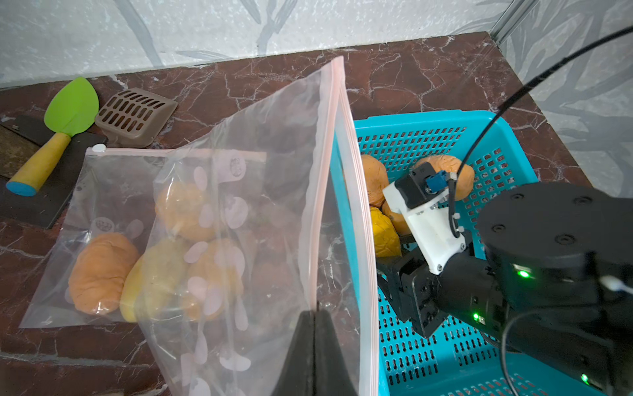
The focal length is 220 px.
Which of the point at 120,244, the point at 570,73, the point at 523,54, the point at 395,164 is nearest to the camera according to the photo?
the point at 120,244

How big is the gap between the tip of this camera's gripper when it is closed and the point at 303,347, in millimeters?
23

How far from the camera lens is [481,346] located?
30.4 cm

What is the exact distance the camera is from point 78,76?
1.331ft

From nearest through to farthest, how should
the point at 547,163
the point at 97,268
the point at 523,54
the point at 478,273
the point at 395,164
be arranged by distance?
the point at 478,273
the point at 97,268
the point at 395,164
the point at 547,163
the point at 523,54

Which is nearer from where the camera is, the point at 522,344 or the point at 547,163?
the point at 522,344

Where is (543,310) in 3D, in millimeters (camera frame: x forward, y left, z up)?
(121, -125, -58)

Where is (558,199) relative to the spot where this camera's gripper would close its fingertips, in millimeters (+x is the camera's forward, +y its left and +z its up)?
(31, -139, 49)

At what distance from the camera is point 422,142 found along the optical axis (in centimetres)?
32.4

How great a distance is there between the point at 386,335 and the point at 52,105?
606mm

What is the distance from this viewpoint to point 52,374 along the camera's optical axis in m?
0.26

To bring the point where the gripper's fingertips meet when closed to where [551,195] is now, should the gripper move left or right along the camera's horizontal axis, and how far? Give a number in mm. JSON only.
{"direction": "right", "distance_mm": 139}

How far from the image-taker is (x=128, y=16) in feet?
1.19

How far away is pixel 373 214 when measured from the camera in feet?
1.01

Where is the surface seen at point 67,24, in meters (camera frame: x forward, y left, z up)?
(0.349, 0.392, 0.255)

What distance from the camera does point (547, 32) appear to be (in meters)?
0.50

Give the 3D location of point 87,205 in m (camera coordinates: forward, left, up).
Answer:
(0.295, 0.304, -0.010)

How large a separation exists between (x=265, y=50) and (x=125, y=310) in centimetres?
47.5

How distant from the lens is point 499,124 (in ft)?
1.01

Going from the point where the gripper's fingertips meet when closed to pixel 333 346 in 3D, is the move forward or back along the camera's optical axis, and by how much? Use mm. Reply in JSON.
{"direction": "back", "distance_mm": 22}

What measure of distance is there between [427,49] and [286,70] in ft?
1.08

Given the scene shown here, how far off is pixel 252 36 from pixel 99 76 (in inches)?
11.08

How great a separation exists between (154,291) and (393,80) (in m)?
0.52

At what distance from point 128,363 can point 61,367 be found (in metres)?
0.07

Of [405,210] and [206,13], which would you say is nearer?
[405,210]

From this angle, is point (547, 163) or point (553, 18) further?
point (553, 18)

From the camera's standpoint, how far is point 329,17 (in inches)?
17.58
